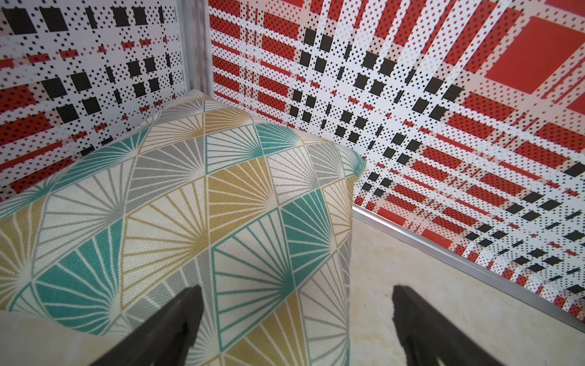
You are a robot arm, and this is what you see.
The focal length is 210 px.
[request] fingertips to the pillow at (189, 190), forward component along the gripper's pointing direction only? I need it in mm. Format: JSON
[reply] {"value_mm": 114}
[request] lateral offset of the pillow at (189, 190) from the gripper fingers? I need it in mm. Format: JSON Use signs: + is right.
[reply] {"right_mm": -104}
